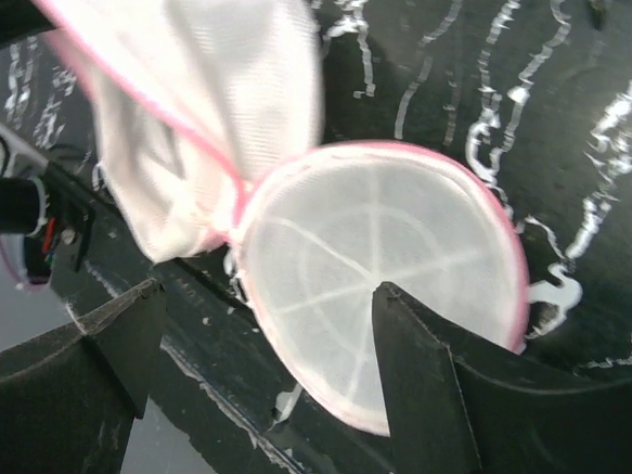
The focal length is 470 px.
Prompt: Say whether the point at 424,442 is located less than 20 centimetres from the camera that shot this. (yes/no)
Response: yes

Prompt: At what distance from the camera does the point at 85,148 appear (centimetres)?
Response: Estimated at 46 centimetres.

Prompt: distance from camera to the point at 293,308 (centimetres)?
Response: The depth is 26 centimetres.

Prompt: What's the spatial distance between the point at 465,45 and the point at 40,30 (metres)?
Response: ~0.24 metres

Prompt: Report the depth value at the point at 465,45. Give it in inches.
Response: Its depth is about 9 inches.

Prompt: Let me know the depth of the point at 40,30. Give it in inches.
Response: Roughly 10 inches.

